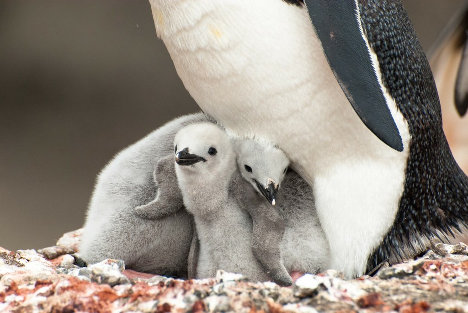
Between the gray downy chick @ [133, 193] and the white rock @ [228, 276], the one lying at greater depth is the gray downy chick.
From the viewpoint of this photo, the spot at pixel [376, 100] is 31.6 in away.
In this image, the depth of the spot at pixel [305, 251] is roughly 34.8 in.
